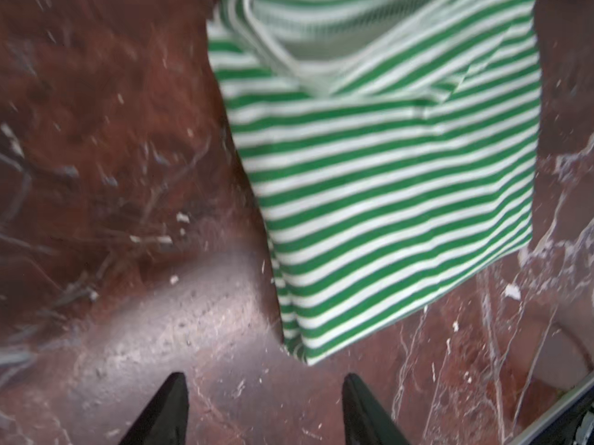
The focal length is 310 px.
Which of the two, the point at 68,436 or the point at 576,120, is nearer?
the point at 68,436

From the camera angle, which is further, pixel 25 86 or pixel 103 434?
pixel 103 434

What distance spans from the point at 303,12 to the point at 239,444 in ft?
0.643

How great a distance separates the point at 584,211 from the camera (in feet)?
1.054

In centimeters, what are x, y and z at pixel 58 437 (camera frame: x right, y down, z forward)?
(-9.6, 8.1, 11.6)

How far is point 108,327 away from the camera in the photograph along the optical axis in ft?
0.392

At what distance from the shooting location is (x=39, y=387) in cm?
11.0

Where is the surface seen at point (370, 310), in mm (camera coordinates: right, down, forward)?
(33, 38, 147)

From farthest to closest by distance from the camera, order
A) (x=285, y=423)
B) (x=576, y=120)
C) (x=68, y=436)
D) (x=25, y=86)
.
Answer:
(x=576, y=120) → (x=285, y=423) → (x=68, y=436) → (x=25, y=86)

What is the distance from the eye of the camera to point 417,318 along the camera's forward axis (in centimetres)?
21.9

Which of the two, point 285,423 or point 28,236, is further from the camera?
point 285,423

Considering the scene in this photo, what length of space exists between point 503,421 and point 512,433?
29 mm

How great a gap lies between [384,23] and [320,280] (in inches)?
4.20

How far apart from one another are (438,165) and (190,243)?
0.417 feet

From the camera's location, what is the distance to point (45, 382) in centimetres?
11.1

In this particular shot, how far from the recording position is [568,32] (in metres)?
0.259

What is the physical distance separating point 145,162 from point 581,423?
0.501 meters

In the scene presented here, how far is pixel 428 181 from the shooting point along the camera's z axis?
0.526ft

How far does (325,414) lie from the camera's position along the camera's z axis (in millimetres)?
189

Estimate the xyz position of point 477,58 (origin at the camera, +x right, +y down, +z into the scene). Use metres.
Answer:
(0.090, -0.077, 0.162)

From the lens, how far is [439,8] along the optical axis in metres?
0.143

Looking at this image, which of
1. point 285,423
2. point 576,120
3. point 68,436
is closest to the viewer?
point 68,436

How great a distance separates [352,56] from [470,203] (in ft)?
0.334
